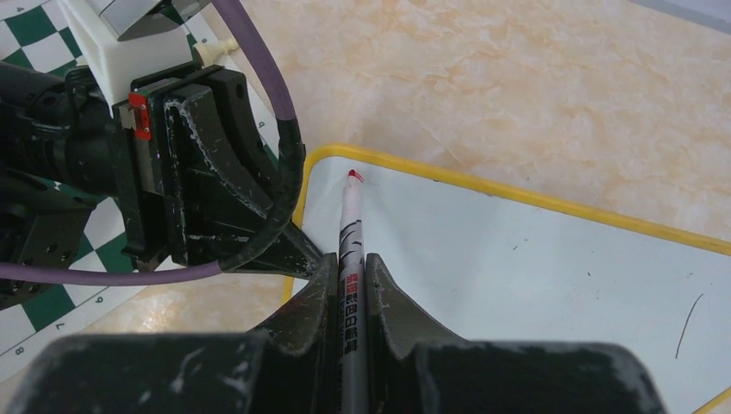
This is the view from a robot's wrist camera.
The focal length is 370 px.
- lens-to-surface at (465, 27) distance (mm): 404
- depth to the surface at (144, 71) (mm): 161
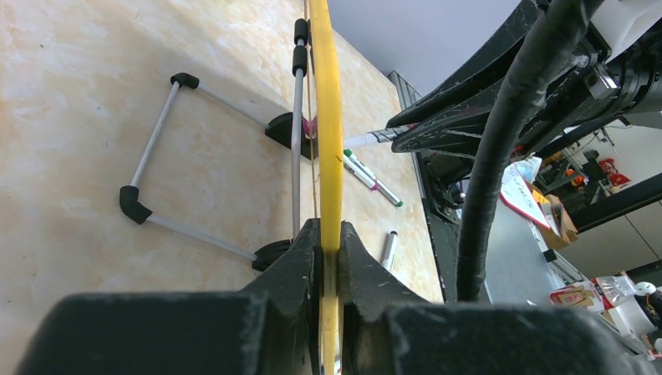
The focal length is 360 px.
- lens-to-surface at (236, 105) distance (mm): 353
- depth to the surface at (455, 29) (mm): 758
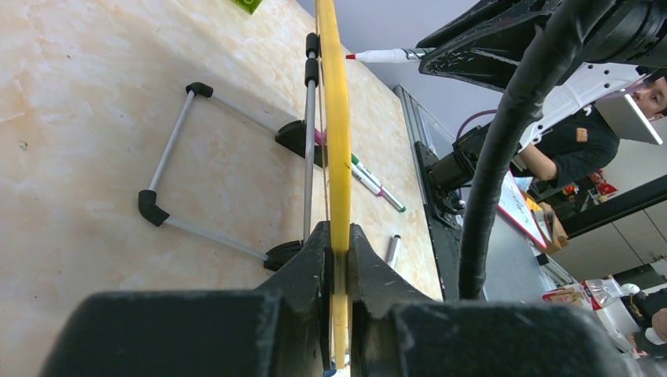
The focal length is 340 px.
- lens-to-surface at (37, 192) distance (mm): 187
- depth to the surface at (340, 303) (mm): 118
